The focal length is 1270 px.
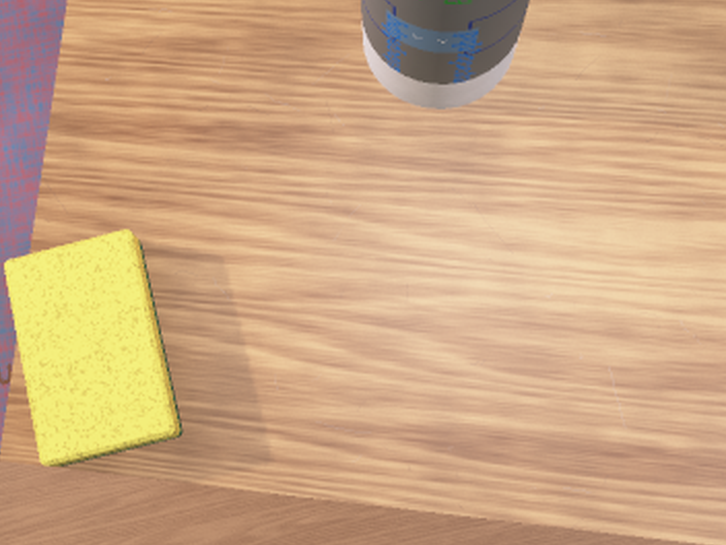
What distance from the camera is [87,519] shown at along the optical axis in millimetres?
1536

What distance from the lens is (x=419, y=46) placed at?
1.799ft

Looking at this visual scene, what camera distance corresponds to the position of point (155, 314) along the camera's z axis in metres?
0.614

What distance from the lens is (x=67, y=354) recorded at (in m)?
0.589

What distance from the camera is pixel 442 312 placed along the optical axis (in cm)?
61.7

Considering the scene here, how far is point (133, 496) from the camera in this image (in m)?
1.540

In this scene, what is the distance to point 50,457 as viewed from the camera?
58.1 cm

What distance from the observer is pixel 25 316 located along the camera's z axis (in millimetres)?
592

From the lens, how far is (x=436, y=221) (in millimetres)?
625
